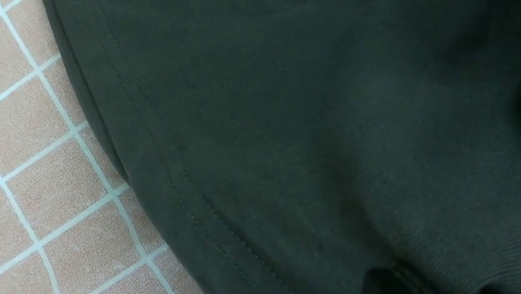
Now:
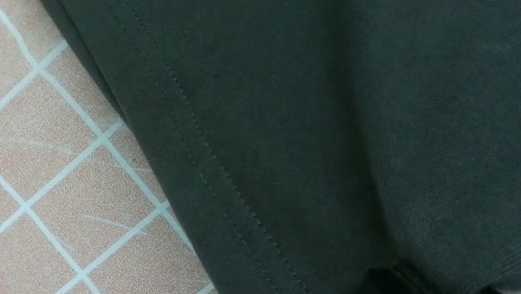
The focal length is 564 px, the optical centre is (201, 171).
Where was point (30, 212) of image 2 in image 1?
out of view
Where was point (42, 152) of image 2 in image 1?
out of view
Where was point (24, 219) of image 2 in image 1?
out of view
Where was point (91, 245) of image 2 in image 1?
out of view
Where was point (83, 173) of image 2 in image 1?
out of view
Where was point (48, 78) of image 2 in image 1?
[151, 266]
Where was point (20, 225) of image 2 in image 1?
out of view
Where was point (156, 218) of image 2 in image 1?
out of view
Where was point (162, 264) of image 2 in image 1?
out of view
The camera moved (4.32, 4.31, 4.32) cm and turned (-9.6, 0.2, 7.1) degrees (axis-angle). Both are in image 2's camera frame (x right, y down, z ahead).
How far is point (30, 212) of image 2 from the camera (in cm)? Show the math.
Same point in image 1: out of view, so can't triangulate
Depth ≈ 25.5 cm
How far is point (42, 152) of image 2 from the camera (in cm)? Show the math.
Same point in image 1: out of view, so can't triangulate
Depth ≈ 25.1 cm
